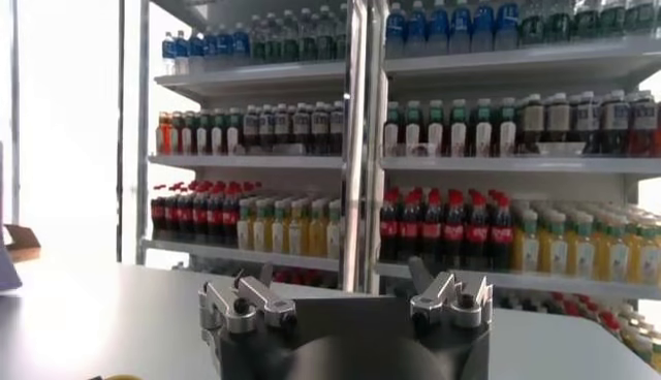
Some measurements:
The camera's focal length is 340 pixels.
What is the range offset of the spot at <374, 96> behind the spot at <33, 326>?
Depth difference is 0.619m.

What is the range offset of the spot at <268, 82> behind the spot at <448, 38>?
Depth difference is 0.204m.

I want to know how far the spot at <586, 257> is from the camera.
Looks like 0.984m.

